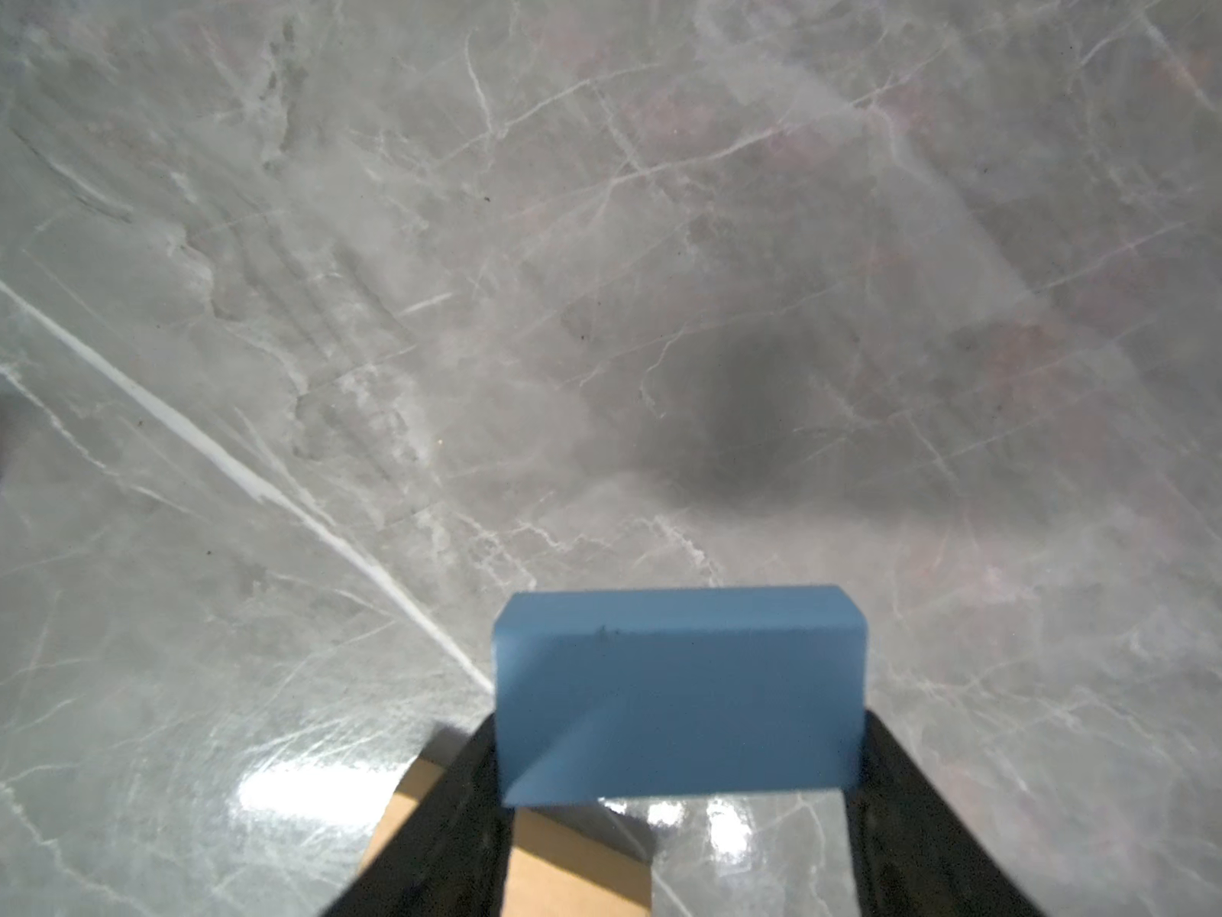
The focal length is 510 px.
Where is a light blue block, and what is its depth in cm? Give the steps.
Location: (670, 692)
Endpoints: (497, 700), (863, 691)
Span in pixels = sqrt((863 - 497)^2 + (700 - 691)^2) = 366 px
Physical span: about 5.7 cm
Depth = focal length * physical span / span in pixels = 510 * 5.7 / 366 = 7.9 cm
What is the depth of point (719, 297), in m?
0.150
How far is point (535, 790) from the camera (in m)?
0.080
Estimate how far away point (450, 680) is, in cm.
14.9
